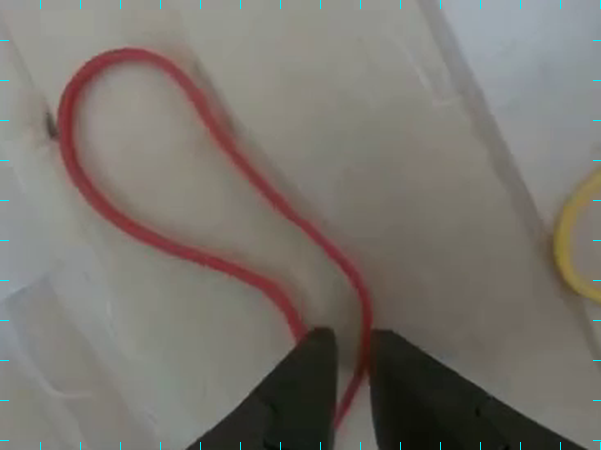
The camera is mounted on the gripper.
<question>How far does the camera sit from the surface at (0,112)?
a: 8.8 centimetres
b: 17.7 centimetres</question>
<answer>a</answer>
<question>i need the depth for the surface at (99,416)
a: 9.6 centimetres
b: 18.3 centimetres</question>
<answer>a</answer>
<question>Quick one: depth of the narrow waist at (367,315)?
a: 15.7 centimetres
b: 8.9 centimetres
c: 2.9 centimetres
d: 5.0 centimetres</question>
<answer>b</answer>
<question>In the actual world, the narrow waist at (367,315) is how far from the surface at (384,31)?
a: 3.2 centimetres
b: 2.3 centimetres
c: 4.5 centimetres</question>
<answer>c</answer>
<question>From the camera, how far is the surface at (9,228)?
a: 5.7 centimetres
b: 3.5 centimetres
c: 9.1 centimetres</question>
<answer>c</answer>
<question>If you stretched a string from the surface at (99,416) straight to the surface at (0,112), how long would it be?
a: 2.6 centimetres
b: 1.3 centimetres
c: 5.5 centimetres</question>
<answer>c</answer>
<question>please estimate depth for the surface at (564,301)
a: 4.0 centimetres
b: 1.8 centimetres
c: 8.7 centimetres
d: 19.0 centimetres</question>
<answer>c</answer>
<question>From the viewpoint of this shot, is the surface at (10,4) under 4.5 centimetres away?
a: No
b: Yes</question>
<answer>a</answer>
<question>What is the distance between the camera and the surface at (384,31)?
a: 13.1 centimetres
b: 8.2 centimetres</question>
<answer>b</answer>
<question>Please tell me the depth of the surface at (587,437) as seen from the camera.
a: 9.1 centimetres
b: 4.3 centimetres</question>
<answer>a</answer>
